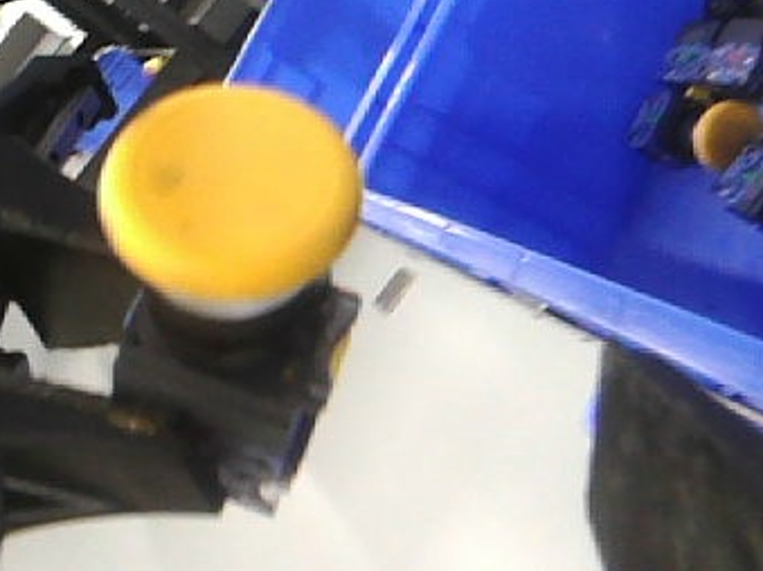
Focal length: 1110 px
The yellow button @ (230, 189) — how much sideways and how much up or down to line up?
left 0.4 inches, up 0.4 inches

how much further does the gripper need to advance to be level with the yellow button @ (230, 189)
approx. 1.8 inches

